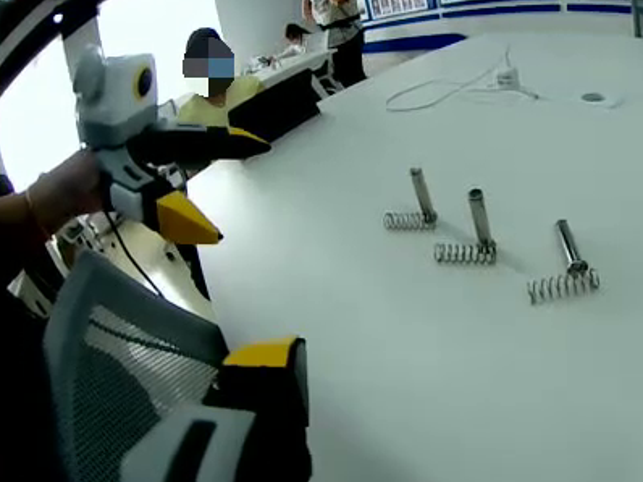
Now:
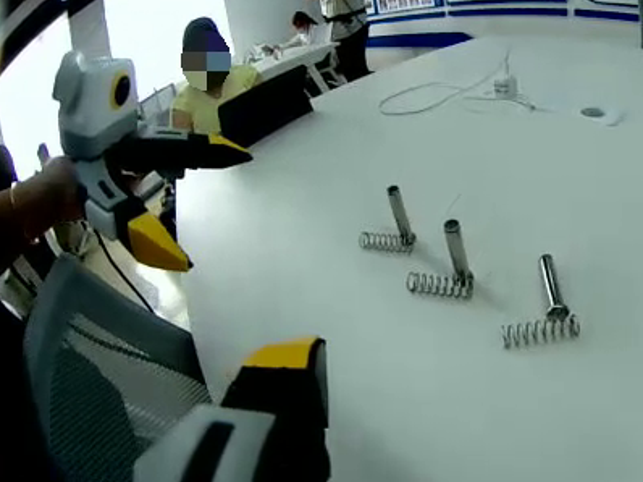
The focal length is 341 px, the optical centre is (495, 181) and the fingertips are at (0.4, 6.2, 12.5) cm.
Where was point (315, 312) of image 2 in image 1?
[343, 292]
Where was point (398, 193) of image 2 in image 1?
[420, 174]
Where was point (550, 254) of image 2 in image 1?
[564, 220]
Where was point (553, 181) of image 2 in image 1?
[561, 159]
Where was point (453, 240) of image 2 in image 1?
[477, 208]
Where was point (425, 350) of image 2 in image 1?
[455, 312]
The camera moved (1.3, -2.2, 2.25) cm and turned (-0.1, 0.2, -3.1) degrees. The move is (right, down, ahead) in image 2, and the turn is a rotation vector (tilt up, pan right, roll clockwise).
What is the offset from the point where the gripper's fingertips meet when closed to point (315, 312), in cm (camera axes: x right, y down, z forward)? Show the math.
In image 1: (343, 292)
Lens distortion: too large to triangulate
Estimated depth ≈ 23.8 cm
Right of the camera ≈ -14.8 cm
Down from the camera ≈ 10.8 cm
From the fingertips = (right, down, depth) - fingertips = (-14.8, 10.8, 23.8) - (0.4, 6.2, 12.5) = (-15.2, 4.6, 11.3) cm
Between the fingers? no
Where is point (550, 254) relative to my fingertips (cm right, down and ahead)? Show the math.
In image 1: (564, 220)
Lens distortion: small
Without the rotation = (564, 220) rotated by (0.1, -0.2, 3.1) degrees = (561, 223)
Parallax in y = 223 - 254 = -31 px
Pixels from centre = 223 - 181 = 42 px
Depth = (focal length * move down - pixels from centre * move ahead) / parallax = (341 * (-2.2) - 42 * 2.25) / (-31) = (-750.2 - 94.5) / (-31) = -844.7 / (-31) = 27.2 cm
Right of the camera ≈ 4.5 cm
Down from the camera ≈ 6.0 cm
From the fingertips = (right, down, depth) - fingertips = (4.5, 6.0, 27.2) - (0.4, 6.2, 12.5) = (4.1, -0.2, 14.7) cm
Between the fingers? no
